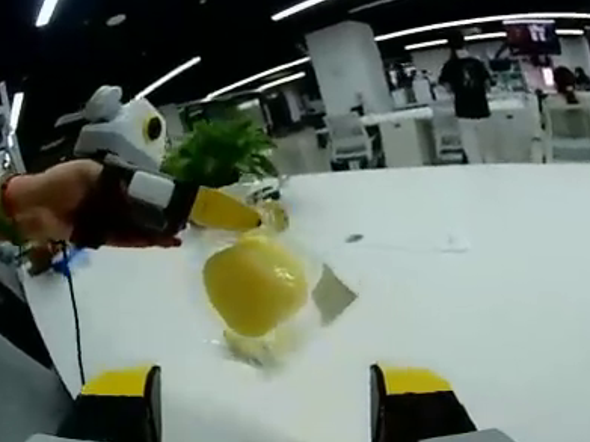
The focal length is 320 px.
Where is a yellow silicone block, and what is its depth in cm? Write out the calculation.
Position in the image: (255, 282)
Edge pixels: (216, 310), (297, 256)
Size in pixels = sqrt((297 - 216)^2 + (310 - 256)^2) = 97 px
Actual size: about 7.5 cm
Depth = focal length * actual size / size in pixels = 320 * 7.5 / 97 = 24.7 cm
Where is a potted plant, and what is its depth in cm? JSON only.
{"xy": [218, 153], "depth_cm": 87.7}
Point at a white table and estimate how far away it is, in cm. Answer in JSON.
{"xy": [534, 279], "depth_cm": 34.1}
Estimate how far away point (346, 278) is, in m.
0.53
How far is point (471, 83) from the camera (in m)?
2.07
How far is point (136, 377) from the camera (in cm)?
9.2
